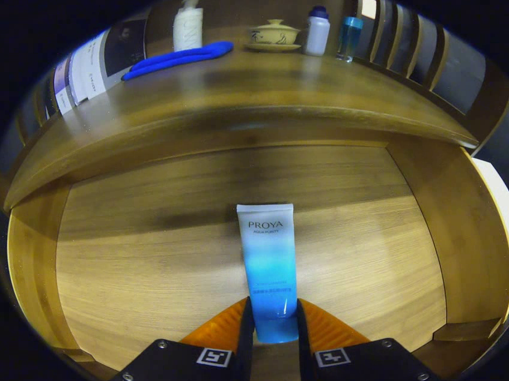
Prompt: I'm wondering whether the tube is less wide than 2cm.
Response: No.

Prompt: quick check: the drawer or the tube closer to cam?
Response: The tube.

